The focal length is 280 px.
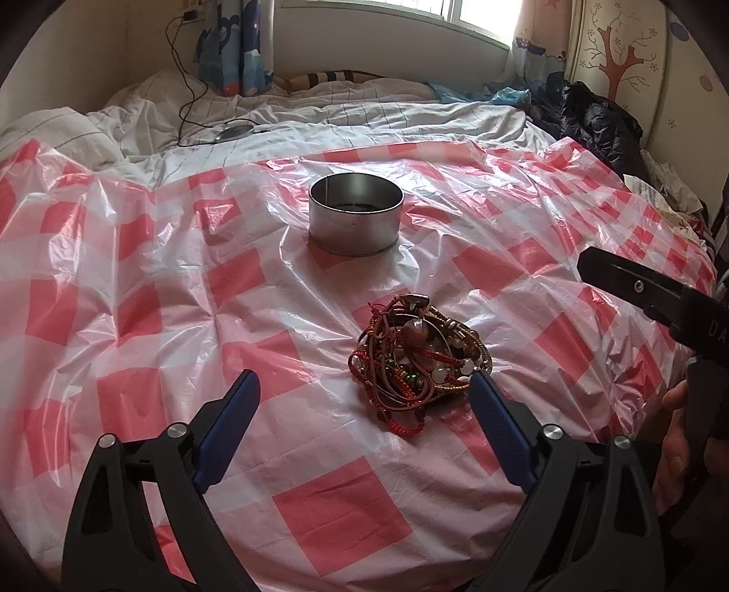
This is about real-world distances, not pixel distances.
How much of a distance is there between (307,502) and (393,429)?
67mm

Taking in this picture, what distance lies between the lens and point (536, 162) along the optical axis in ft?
1.948

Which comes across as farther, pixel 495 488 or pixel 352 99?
pixel 352 99

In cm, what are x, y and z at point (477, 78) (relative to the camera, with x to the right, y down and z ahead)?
(58.0, -109.3, 100.2)

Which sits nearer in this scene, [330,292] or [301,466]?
[301,466]

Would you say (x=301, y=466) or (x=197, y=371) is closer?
(x=301, y=466)

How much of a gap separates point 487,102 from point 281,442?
1.241 metres

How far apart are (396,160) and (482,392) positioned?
44.4cm

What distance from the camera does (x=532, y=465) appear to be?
0.057 meters

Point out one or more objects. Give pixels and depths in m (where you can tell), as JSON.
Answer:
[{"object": "round open metal tin", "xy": [356, 220], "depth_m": 0.246}, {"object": "red-and-white checked plastic sheet", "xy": [182, 283], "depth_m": 0.224}, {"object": "dark jacket", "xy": [597, 123]}]

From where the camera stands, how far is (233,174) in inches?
13.70

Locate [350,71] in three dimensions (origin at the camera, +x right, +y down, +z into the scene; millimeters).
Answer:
(-49, -917, 873)

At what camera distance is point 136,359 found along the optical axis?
0.159 m

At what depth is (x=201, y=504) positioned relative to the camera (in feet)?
0.136

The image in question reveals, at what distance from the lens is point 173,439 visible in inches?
2.39

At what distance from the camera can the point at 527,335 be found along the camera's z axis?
0.675ft

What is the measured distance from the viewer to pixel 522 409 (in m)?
0.077

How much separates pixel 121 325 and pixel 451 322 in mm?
291
